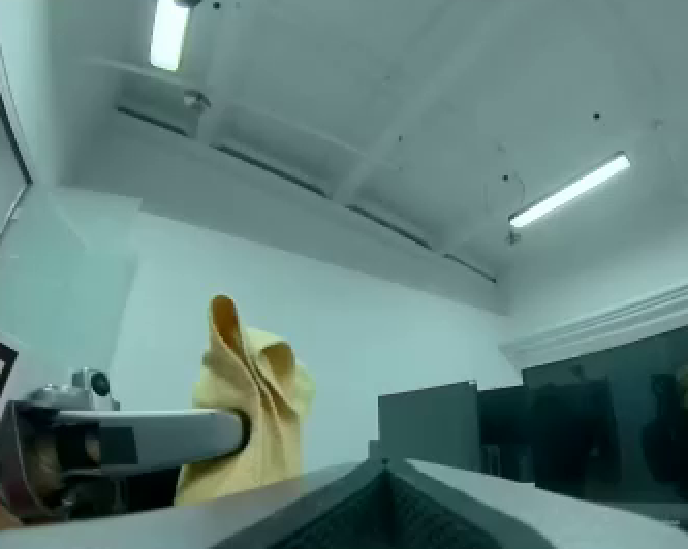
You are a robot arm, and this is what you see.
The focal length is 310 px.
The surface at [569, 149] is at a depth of 2.5 m.
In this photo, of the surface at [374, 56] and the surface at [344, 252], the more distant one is the surface at [344, 252].
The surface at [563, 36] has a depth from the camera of 1.7 m.
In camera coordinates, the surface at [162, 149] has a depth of 2.9 m.
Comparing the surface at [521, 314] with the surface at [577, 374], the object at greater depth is the surface at [521, 314].
